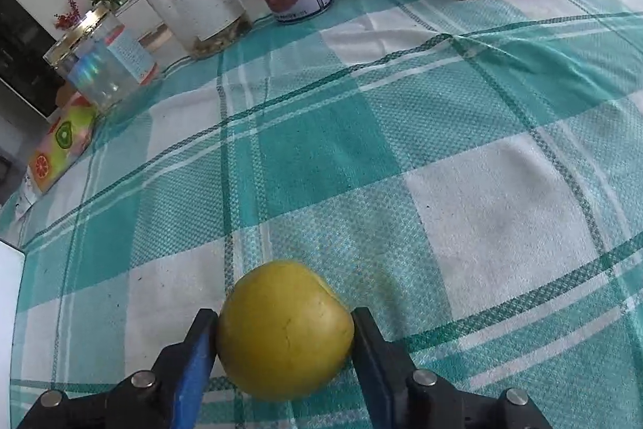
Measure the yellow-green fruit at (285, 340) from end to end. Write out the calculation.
Real size ≈ 4.5 cm
Opposite edges: (238, 280), (321, 386)
Size in pixels = √((321 - 238)² + (386 - 280)²) = 135 px
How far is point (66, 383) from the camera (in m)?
0.185
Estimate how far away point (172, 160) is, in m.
0.233
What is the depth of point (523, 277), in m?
0.103
